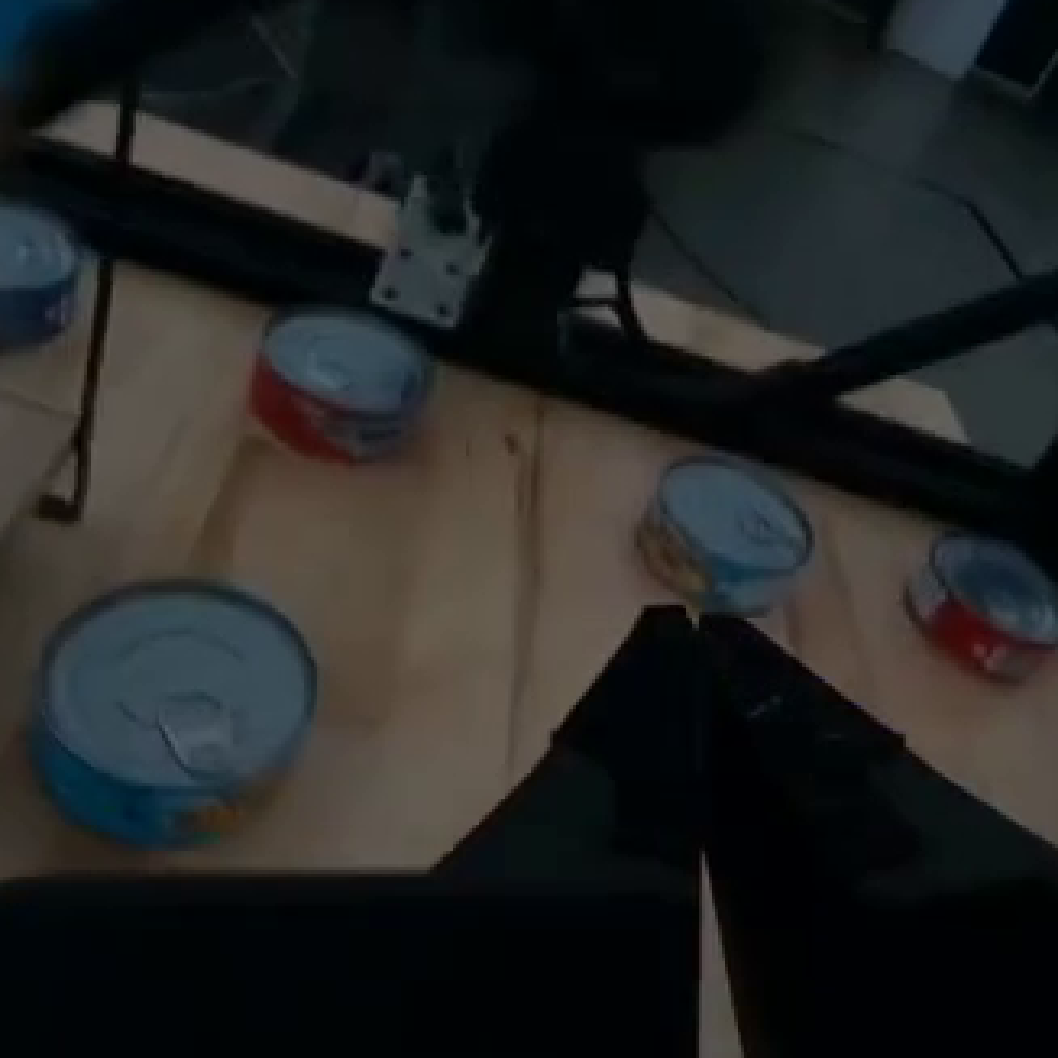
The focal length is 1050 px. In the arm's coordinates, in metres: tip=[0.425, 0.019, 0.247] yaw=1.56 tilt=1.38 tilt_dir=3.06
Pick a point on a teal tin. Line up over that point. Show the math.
Teal tin: pixel (173, 713)
Going straight down, the gripper lands: below the image
Error right in the image ≈ -0.085 m
Error up in the image ≈ 0.157 m
Image right, in the arm's axes = (cos(yaw), sin(yaw)) = (cos(1.56), sin(1.56)) = (0.011, 1.000)
Image up, in the arm's axes = (-sin(yaw), cos(yaw)) = (-1.000, 0.011)
Move = error right × image right + error up × image up = -0.085 × (0.011, 1.000) + 0.157 × (-1.000, 0.011) = (-0.158, -0.083) m
Goal = tip + move = (0.425, 0.019) + (-0.158, -0.083) = (0.267, -0.064) m
Distance to move = √((-0.158)² + (-0.083)²) = 0.178 m
Lined up already (within 0.02 m)? 0.178 ≥ 0.02, so no
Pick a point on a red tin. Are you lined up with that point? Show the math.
Red tin: pixel (344, 383)
Going straight down, the gripper lands: below the image
Error right in the image ≈ -0.080 m
Error up in the image ≈ 0.362 m
Image right, in the arm's axes = (cos(yaw), sin(yaw)) = (cos(1.56), sin(1.56)) = (0.011, 1.000)
Image up, in the arm's axes = (-sin(yaw), cos(yaw)) = (-1.000, 0.011)
Move = error right × image right + error up × image up = -0.080 × (0.011, 1.000) + 0.362 × (-1.000, 0.011) = (-0.363, -0.076) m
Goal = tip + move = (0.425, 0.019) + (-0.363, -0.076) = (0.062, -0.057) m
Distance to move = √((-0.363)² + (-0.076)²) = 0.371 m
Lined up (within 0.02 m)? 0.371 ≥ 0.02, so no
